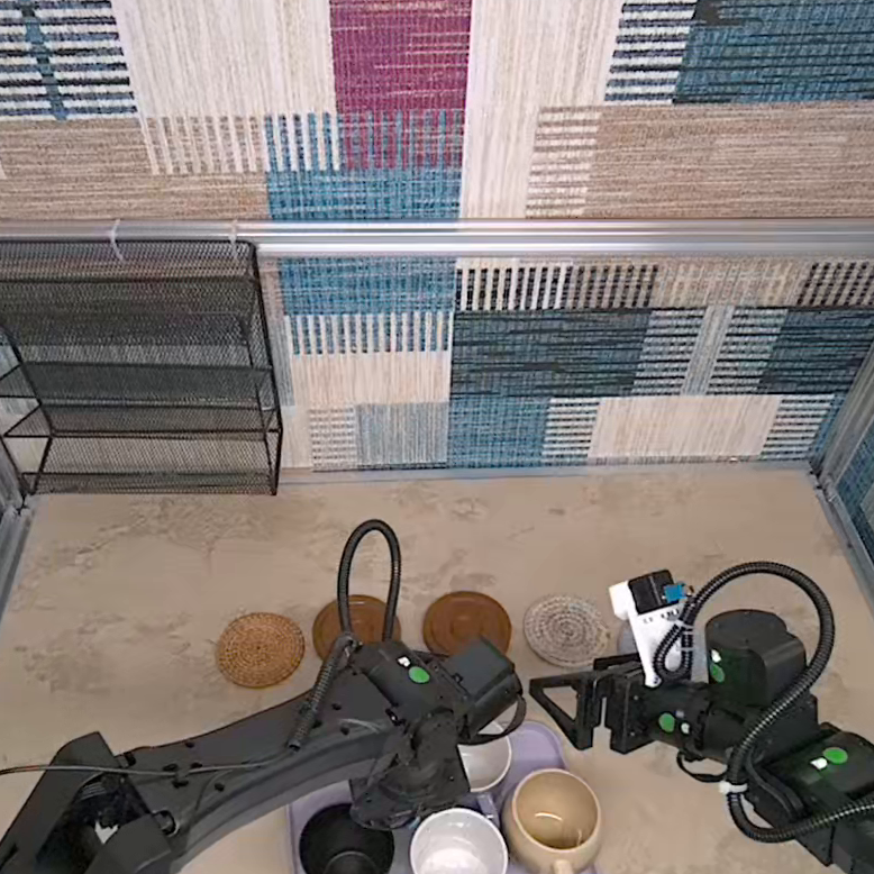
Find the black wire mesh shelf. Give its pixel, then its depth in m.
(94, 361), 1.111 m
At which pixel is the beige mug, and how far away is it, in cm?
(553, 816), 89.3 cm
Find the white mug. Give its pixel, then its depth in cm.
(458, 857), 86.6 cm
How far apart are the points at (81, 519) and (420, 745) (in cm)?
78.7
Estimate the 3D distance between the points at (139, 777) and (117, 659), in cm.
60.5
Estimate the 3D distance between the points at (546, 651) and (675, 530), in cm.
30.3
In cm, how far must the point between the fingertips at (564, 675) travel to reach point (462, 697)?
18.3
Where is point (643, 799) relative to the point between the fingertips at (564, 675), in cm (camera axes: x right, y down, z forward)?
11.0, 15.1, 12.3
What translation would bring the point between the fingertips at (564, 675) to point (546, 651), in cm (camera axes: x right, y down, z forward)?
2.5, 0.2, 23.3
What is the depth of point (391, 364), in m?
1.13
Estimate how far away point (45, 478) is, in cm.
112.2
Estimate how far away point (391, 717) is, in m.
0.57
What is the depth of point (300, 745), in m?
0.53
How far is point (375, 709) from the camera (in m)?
0.57
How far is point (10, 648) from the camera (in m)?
1.06
